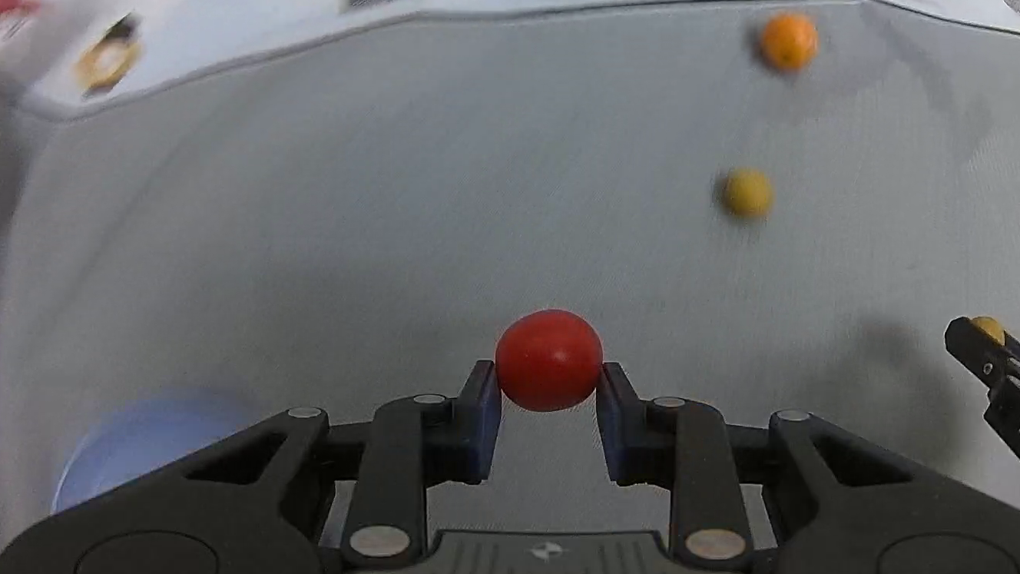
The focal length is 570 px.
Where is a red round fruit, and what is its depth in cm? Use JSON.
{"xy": [548, 359], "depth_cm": 13.3}
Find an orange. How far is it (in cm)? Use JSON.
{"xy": [789, 41], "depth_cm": 31.6}
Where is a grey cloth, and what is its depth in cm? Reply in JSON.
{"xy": [336, 223], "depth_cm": 28.6}
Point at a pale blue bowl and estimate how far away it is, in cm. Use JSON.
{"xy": [145, 446], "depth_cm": 21.9}
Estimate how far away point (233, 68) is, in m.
0.325
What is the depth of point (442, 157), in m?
0.303
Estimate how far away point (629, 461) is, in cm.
9.7
